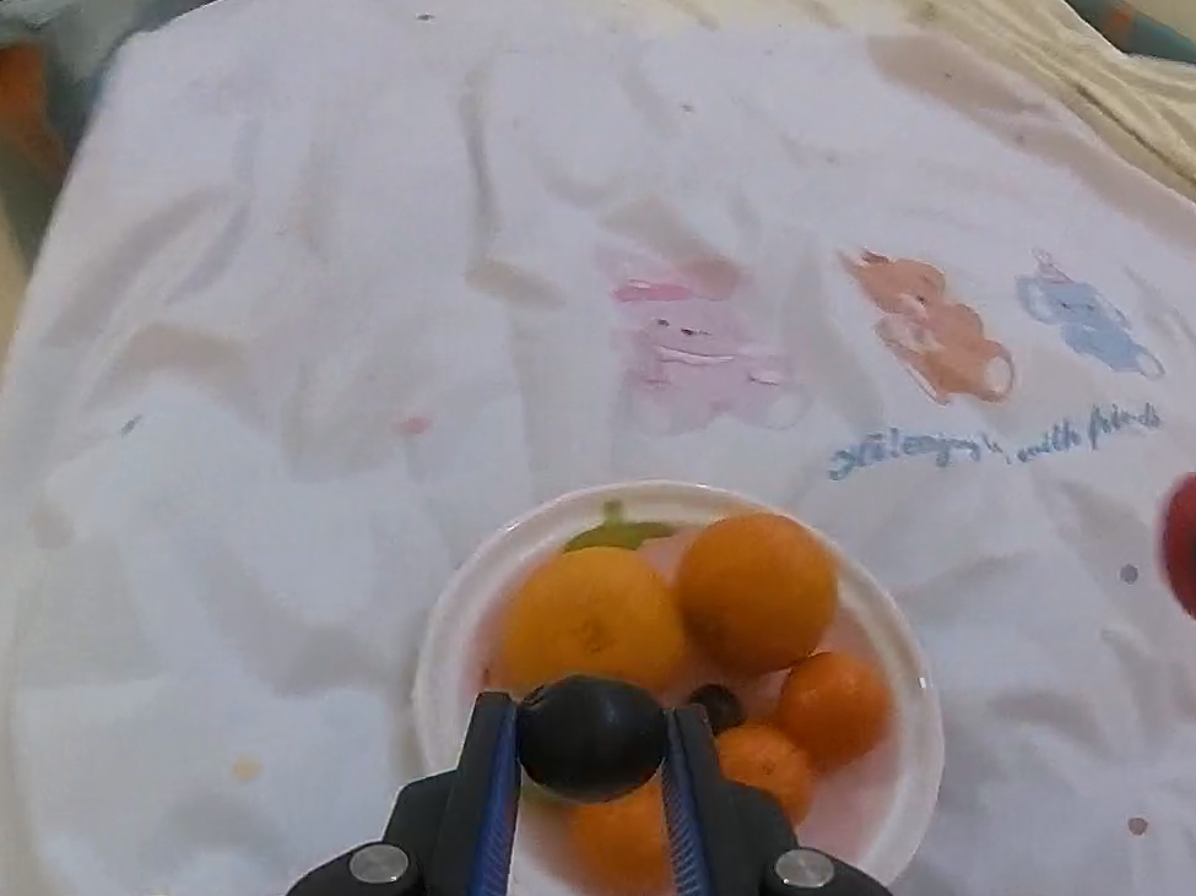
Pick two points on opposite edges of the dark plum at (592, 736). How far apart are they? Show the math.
Real span ≈ 2.0 cm
Opposite edges: (592, 677), (592, 803)
Span in the image = 803 − 677 = 126 px
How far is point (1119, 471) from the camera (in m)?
0.362
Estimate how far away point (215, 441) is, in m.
0.313
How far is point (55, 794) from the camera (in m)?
0.211
